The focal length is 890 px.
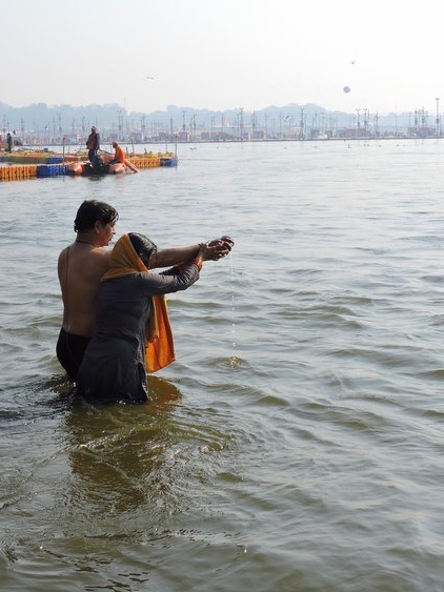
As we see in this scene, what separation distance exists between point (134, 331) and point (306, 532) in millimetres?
1943

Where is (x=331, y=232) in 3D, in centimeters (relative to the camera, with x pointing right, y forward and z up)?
(209, 1696, 120)

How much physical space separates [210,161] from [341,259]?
177 ft

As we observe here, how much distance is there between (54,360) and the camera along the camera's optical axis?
7.80 metres

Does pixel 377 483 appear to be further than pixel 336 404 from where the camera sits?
No

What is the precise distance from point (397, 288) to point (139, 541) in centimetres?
725

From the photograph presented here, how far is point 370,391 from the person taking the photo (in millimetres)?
6643

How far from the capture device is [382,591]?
3793 mm

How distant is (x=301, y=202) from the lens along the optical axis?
24392mm

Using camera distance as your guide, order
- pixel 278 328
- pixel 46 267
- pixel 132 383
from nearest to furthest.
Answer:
pixel 132 383 < pixel 278 328 < pixel 46 267

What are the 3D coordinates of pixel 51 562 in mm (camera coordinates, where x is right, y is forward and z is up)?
(-761, 3976, -1185)

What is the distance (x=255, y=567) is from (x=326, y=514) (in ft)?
2.18

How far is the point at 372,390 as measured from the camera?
667cm

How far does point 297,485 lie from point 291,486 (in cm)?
3

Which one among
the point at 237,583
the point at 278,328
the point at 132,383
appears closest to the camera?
the point at 237,583

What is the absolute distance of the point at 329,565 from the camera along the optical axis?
4010mm

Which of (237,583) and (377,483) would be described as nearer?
(237,583)

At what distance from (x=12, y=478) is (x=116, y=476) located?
57cm

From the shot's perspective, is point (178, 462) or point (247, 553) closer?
point (247, 553)

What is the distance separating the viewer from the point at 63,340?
6.16 metres

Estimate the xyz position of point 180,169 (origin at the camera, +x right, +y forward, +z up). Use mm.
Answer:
(-2242, 48112, 6811)

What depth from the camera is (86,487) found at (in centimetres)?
482

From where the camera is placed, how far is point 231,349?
8.11 metres
